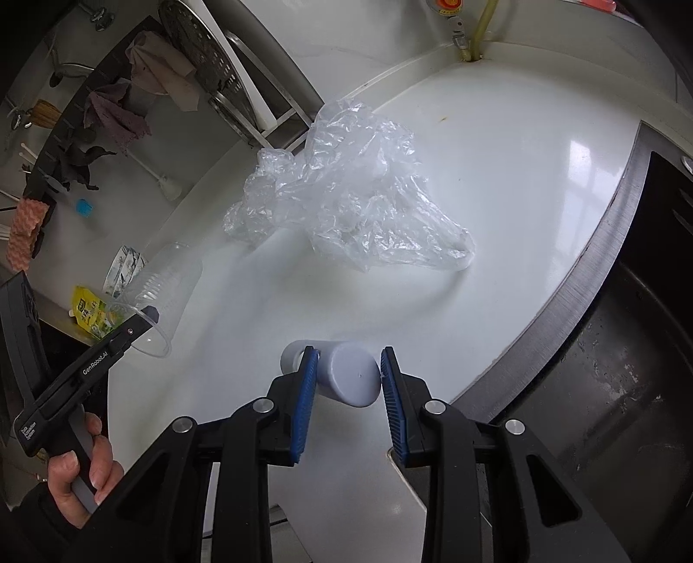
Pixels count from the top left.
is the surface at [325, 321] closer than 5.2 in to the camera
no
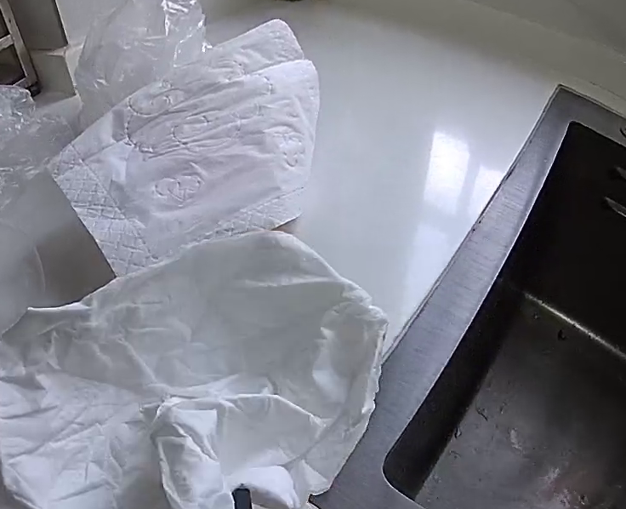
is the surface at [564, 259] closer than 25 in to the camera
yes
